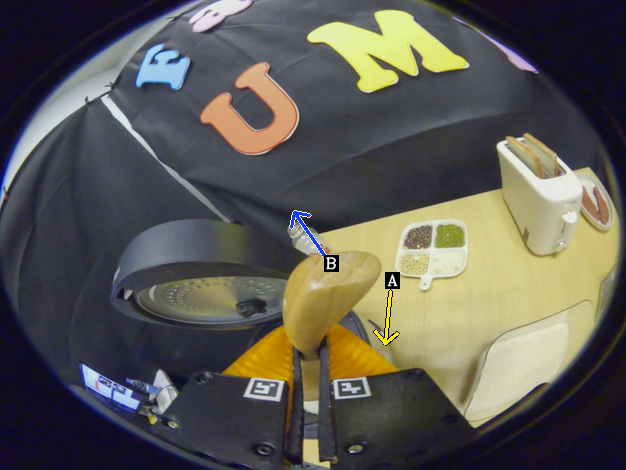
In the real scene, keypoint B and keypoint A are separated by 538 millimeters, point to point.
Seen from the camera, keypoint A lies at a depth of 331 millimeters.
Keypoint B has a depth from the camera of 715 millimeters.
